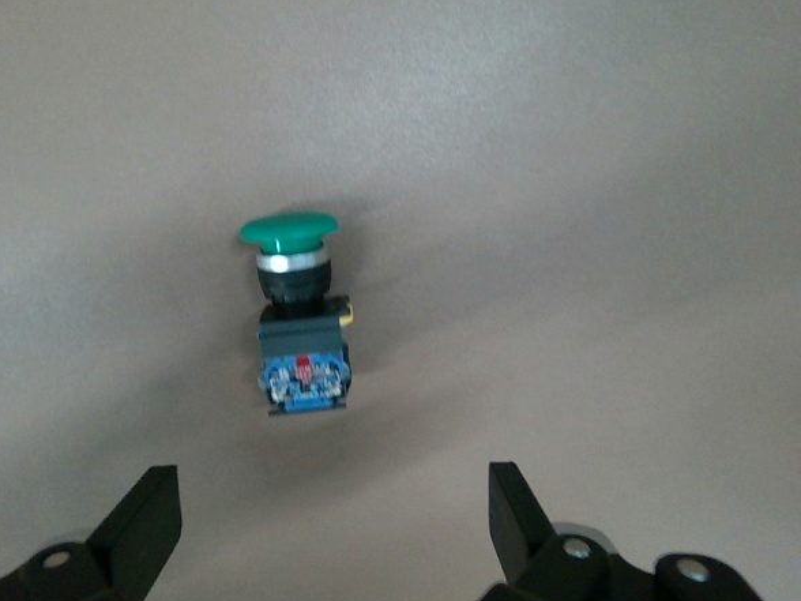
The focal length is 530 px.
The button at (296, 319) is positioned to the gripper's left.
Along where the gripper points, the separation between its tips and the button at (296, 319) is 49 millimeters.
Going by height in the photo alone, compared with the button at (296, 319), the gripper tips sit lower.
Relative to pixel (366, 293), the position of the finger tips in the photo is lower.
